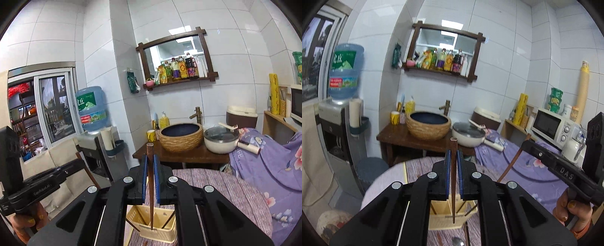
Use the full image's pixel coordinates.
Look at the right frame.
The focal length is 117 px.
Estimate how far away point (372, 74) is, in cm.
66.6
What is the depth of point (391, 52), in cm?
69.6
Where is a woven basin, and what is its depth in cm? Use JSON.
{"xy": [428, 125], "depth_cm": 82.5}
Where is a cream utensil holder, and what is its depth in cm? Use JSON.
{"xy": [445, 218], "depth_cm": 23.7}
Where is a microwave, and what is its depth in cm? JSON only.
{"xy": [551, 129], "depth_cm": 76.4}
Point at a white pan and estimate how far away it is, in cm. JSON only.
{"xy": [468, 136], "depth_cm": 86.8}
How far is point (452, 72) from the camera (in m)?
1.03
